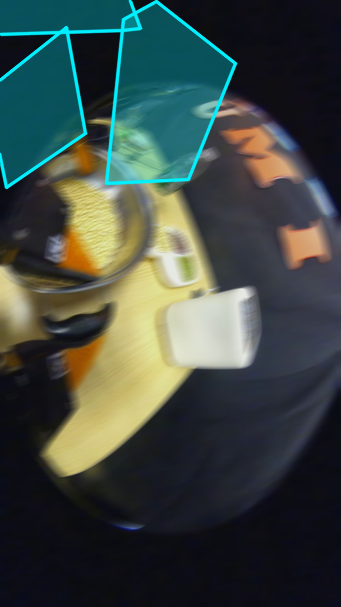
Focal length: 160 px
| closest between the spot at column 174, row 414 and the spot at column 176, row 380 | The spot at column 176, row 380 |
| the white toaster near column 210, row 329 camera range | 193 millimeters |
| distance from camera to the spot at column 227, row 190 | 414 millimeters |
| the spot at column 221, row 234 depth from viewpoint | 515 millimeters |
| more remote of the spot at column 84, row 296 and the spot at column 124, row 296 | The spot at column 124, row 296 |
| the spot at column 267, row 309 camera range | 474 millimeters |
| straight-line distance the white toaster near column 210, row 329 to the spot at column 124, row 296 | 145 millimeters |
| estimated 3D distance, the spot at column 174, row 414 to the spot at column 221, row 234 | 786 millimeters |
